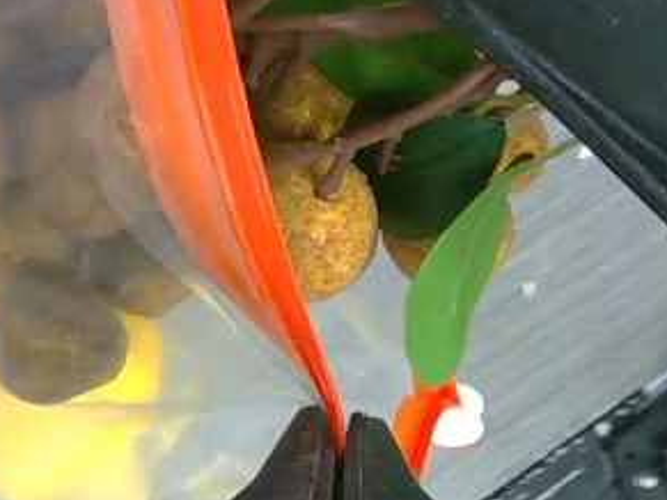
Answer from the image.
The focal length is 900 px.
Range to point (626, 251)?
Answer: 513 mm
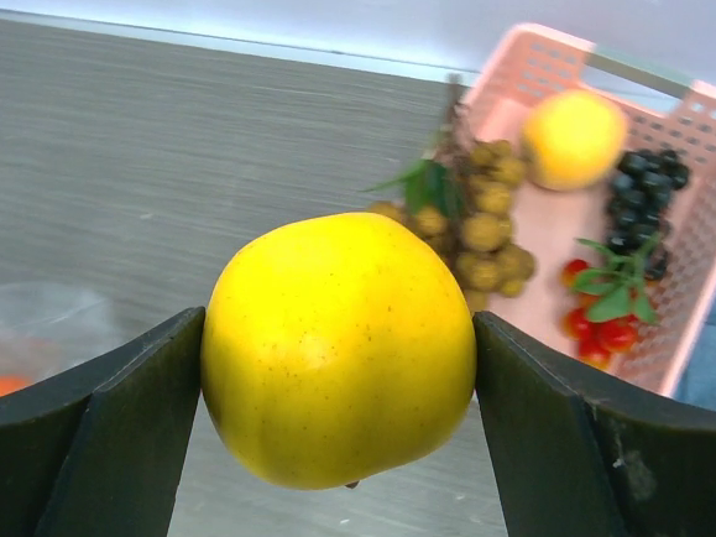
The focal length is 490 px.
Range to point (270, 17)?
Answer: 512 mm
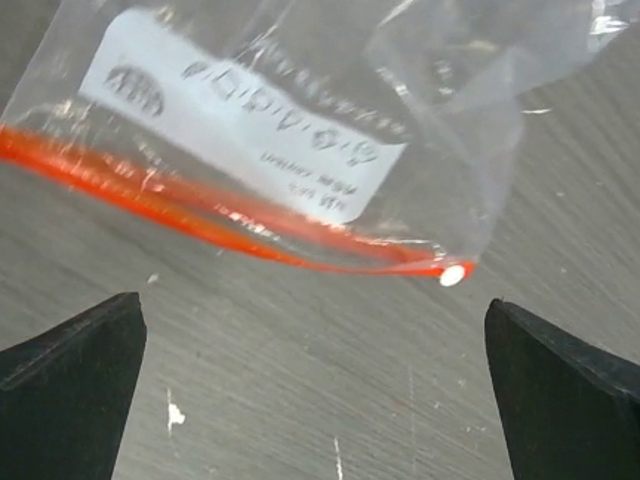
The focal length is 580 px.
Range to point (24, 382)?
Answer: 90 mm
